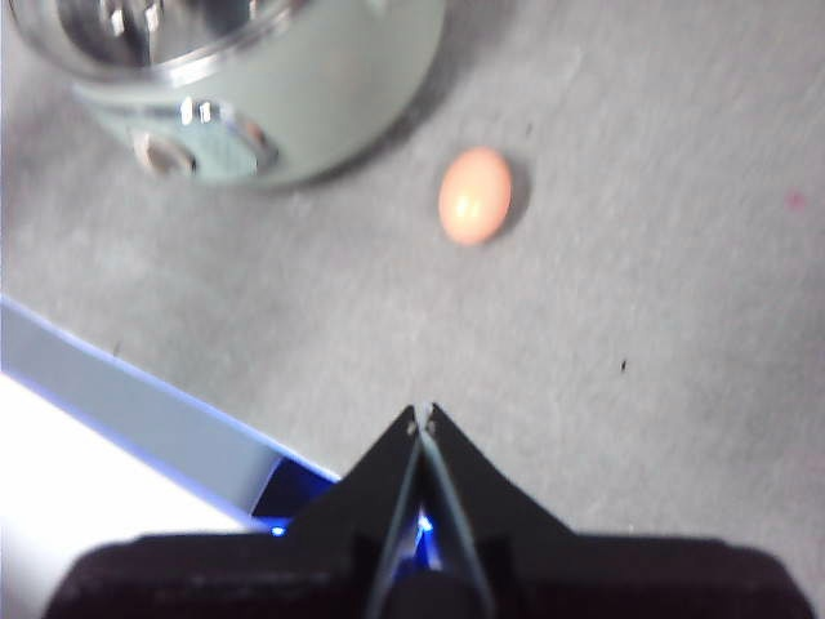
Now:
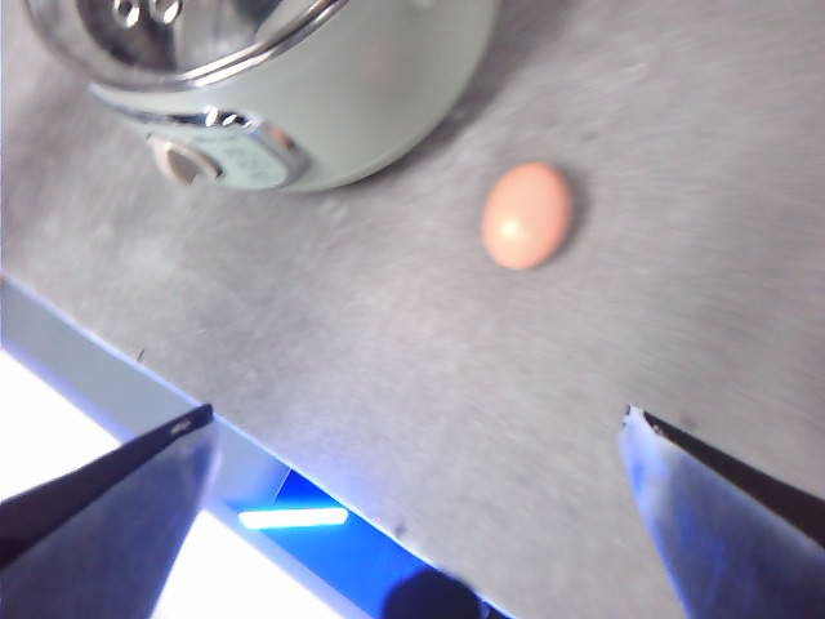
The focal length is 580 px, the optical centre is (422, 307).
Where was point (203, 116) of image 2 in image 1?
[178, 105]
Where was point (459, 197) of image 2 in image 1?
[416, 186]
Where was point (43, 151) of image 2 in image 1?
[18, 166]
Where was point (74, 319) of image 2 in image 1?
[49, 320]
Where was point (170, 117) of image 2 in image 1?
[148, 109]
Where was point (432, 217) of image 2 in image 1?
[392, 204]
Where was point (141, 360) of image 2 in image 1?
[117, 354]
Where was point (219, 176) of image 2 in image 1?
[194, 166]
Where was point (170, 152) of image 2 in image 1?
[149, 144]
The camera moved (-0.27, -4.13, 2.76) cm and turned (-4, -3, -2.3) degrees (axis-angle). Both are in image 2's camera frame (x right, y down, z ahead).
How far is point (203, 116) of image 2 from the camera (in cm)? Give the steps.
In image 1: (178, 105)
Lens distortion: small
Corrected for the turn = (178, 105) rotated by (4, 3, 2.3) degrees = (216, 54)
Disparity in y = 54 - 116 = -62 px
Pixels from centre = 54 - 307 = -253 px
Depth = (focal length * move down - pixels from centre * move ahead) / disparity = (580 * (-4.13) - (-253) * 2.76) / (-62) = (-2395.4 - (-698.28)) / (-62) = -1697.12 / (-62) = 27.4 cm
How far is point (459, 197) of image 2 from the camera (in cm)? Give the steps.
In image 1: (416, 186)
Lens distortion: small
Corrected for the turn = (416, 186) rotated by (4, 3, 2.3) degrees = (452, 143)
Disparity in y = 143 - 197 = -54 px
Pixels from centre = 143 - 307 = -164 px
Depth = (focal length * move down - pixels from centre * move ahead) / disparity = (580 * (-4.13) - (-164) * 2.76) / (-54) = (-2395.4 - (-452.64)) / (-54) = -1942.76 / (-54) = 36.0 cm
